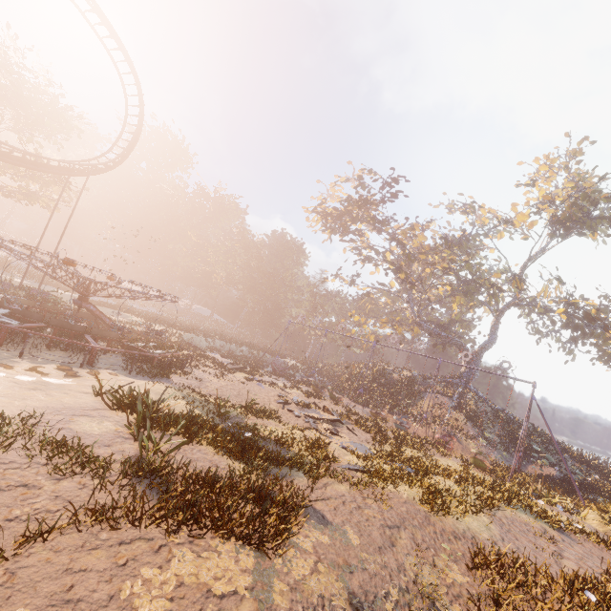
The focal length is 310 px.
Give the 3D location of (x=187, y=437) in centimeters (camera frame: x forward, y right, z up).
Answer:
(897, -346, -388)

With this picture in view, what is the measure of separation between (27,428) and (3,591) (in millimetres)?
4089

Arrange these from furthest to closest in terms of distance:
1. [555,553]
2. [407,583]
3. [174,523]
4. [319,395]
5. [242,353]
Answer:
[242,353] > [319,395] > [555,553] > [407,583] > [174,523]

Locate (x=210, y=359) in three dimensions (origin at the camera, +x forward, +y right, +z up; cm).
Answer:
(2634, -819, -465)

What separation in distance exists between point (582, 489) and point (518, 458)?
344 inches

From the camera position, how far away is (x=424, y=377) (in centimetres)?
3462

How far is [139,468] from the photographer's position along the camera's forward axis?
6.29 meters

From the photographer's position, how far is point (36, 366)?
11445mm

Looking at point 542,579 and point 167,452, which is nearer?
point 167,452

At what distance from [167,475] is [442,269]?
124ft

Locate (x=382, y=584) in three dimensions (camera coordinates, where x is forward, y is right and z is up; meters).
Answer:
(5.78, 1.45, -5.28)

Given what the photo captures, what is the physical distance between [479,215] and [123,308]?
44316 mm

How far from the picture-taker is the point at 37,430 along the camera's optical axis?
259 inches

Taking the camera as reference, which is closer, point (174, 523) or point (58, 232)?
point (174, 523)

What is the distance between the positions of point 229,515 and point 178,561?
5.25 feet

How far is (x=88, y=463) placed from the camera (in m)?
6.03

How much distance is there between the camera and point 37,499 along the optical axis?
4.95m

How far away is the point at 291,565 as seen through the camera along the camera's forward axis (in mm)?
5285

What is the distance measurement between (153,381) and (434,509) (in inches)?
464

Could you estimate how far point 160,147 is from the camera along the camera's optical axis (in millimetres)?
74062

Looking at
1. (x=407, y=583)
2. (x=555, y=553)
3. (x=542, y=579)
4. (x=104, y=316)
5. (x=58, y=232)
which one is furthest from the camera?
(x=58, y=232)

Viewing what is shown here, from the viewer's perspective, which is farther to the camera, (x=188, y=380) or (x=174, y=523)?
(x=188, y=380)

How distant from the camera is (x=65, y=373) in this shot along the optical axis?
11625mm
